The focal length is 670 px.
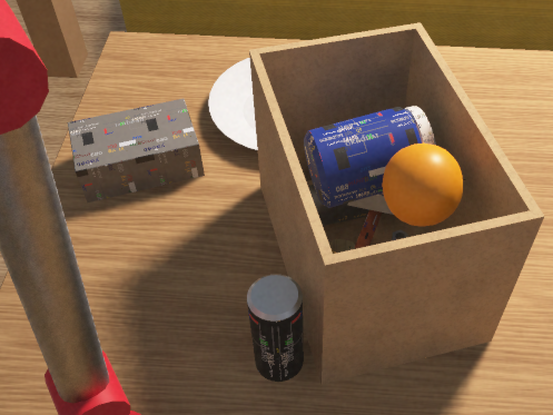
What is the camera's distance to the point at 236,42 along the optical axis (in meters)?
1.11

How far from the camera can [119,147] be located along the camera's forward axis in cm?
87.6

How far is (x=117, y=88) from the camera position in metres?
1.05

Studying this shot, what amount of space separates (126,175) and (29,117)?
21.85 inches

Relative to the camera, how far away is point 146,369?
0.73m

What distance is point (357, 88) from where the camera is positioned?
80.1cm

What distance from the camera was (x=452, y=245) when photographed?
568mm

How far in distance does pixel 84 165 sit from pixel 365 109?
360 mm

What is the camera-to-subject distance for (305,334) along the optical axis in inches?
29.61

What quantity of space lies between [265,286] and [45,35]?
6.193 ft

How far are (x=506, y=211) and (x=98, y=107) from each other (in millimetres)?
646

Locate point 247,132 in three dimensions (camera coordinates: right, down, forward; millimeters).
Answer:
(-41, -106, 960)

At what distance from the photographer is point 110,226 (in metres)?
0.87

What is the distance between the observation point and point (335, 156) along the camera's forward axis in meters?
0.69

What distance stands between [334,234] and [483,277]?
9.96 inches

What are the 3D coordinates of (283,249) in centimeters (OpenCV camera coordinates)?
(0.8, 5.1, 80.1)

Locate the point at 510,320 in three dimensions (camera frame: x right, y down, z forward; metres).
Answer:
(0.270, 0.131, 0.751)
